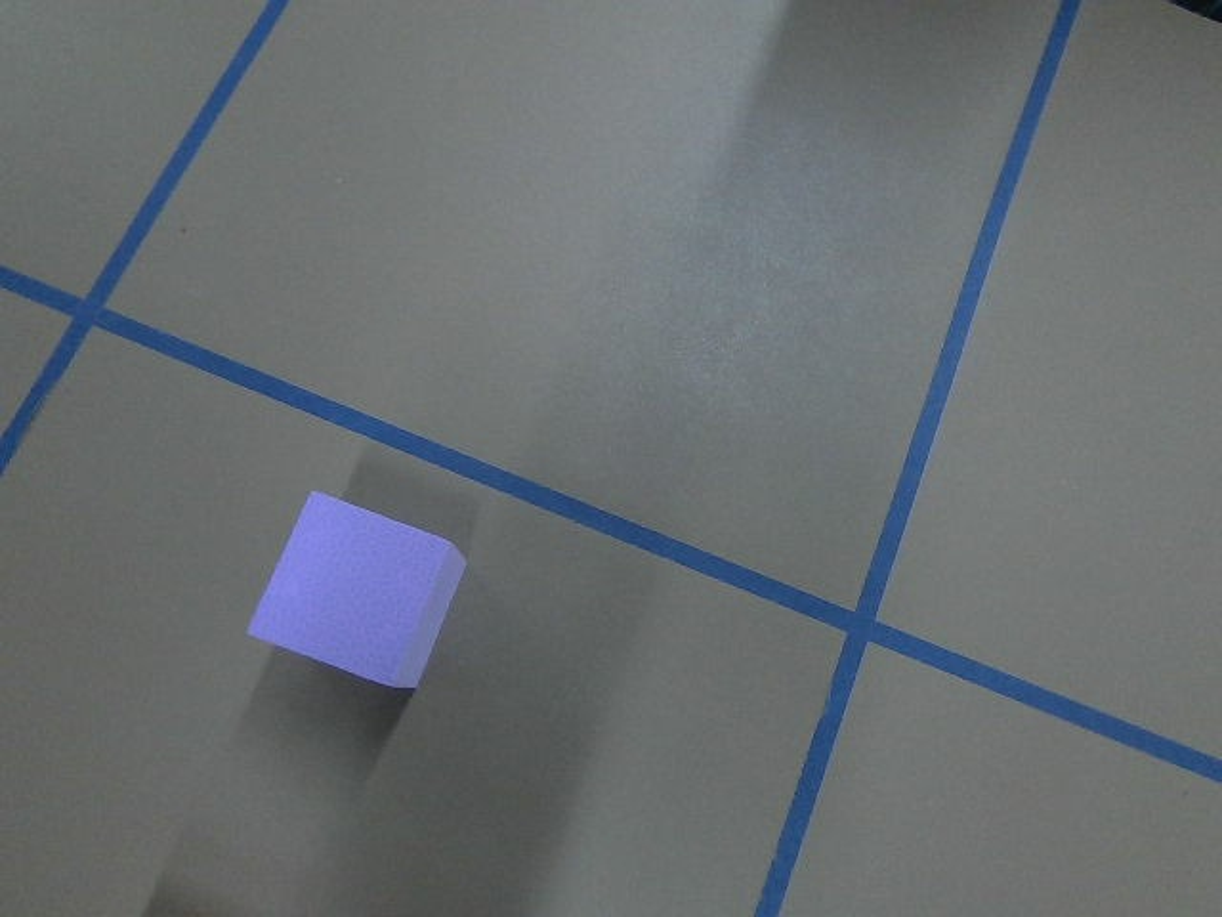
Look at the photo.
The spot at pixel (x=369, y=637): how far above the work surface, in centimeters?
6.0
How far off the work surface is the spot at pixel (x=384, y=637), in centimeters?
6.0
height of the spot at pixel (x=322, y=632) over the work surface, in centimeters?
6.0
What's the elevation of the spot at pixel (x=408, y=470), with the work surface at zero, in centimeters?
0.0
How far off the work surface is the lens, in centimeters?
41.3
